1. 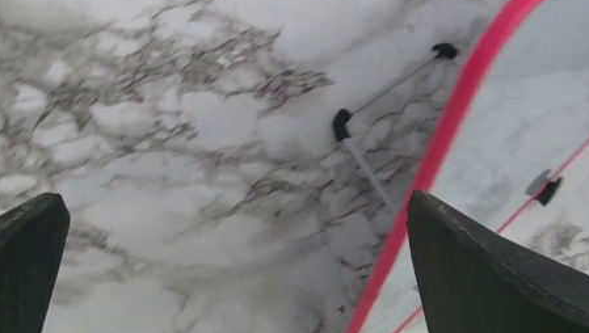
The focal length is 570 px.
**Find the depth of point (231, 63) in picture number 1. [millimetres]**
395

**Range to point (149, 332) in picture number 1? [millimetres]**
340

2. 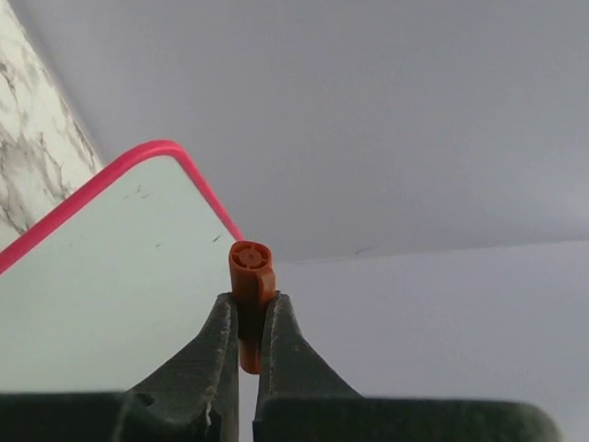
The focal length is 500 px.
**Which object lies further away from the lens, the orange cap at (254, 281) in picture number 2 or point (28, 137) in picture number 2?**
point (28, 137) in picture number 2

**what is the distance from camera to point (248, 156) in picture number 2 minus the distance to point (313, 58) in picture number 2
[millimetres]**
134

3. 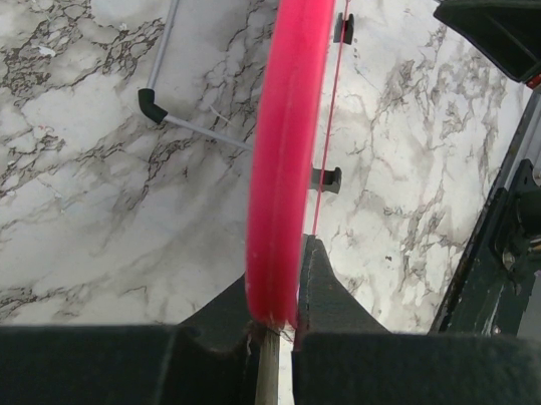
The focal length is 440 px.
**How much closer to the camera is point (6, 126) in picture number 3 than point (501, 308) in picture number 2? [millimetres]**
648

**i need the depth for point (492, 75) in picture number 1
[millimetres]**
162

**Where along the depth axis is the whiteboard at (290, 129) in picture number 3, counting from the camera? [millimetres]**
60

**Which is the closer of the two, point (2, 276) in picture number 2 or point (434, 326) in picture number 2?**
point (2, 276) in picture number 2

